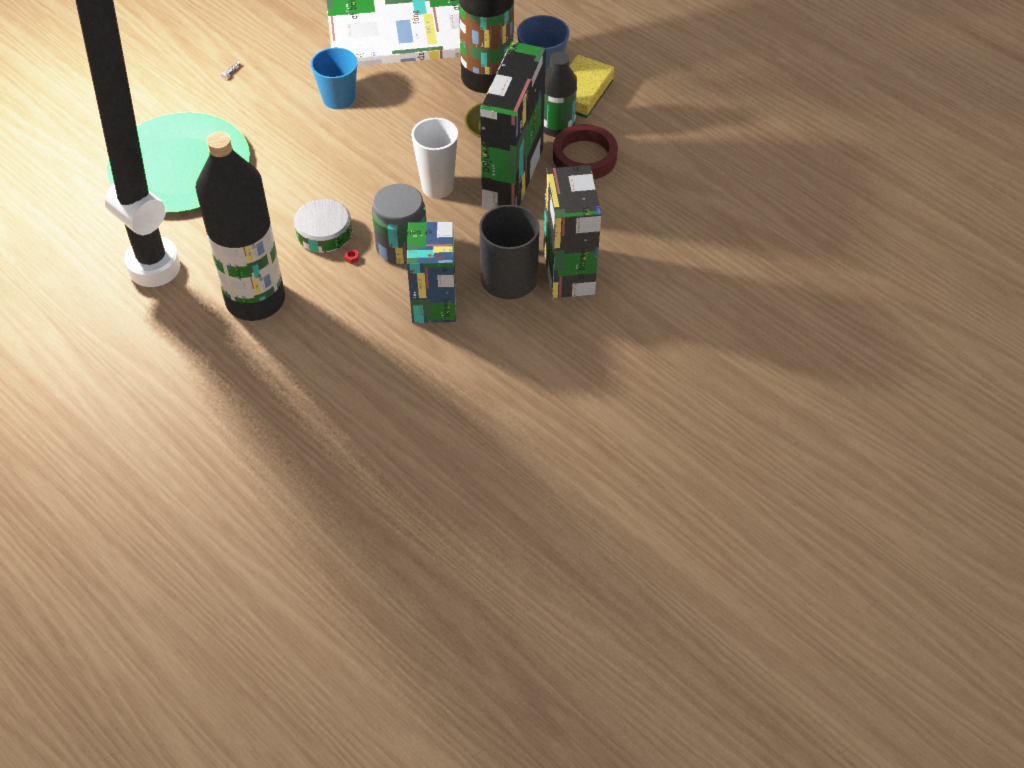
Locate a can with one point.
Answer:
(323, 225)

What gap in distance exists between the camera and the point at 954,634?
5.418 ft

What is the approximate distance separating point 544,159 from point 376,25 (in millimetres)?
419

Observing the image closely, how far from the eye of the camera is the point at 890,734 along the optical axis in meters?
1.57

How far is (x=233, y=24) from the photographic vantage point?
7.672 feet

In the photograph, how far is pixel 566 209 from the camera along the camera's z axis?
1843mm

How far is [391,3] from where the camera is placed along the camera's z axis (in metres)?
2.35

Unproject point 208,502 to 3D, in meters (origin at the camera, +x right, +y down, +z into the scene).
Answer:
(-0.397, 0.155, 1.760)

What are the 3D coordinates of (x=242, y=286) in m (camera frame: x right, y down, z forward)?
(-0.377, -0.136, 1.882)

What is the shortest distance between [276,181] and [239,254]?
316 millimetres

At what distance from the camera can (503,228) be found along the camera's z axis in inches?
77.41

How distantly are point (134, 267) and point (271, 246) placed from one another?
0.773 feet

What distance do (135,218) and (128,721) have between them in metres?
0.69

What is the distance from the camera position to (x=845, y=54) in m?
2.30

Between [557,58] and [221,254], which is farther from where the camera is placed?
[557,58]

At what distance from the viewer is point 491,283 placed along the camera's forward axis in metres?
1.95

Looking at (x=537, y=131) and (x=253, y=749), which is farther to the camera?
(x=537, y=131)

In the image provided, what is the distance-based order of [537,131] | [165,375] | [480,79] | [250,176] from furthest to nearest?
[480,79] > [537,131] > [165,375] > [250,176]
